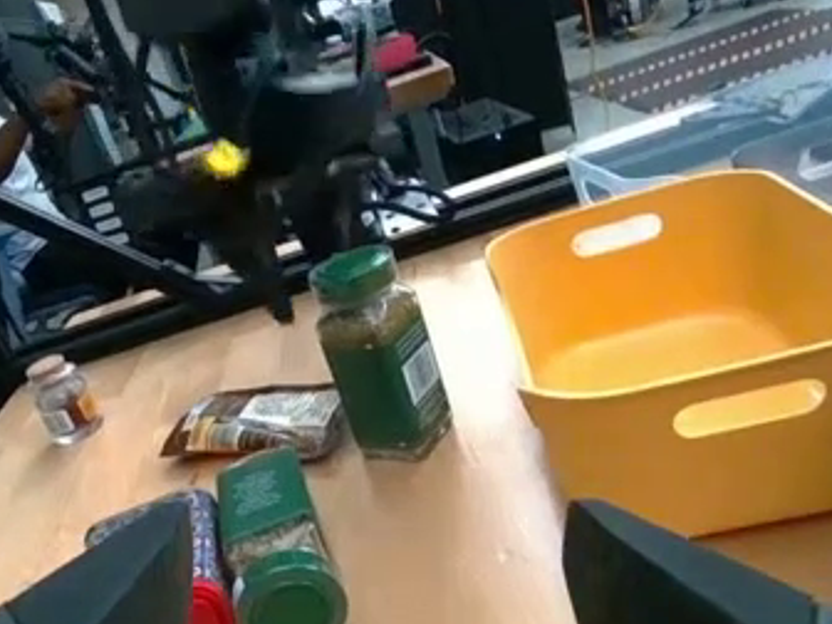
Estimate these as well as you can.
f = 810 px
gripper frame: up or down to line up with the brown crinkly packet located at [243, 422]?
down
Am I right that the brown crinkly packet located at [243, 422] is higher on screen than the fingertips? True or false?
true
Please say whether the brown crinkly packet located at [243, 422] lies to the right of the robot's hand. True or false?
false
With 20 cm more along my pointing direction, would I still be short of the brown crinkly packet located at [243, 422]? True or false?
true
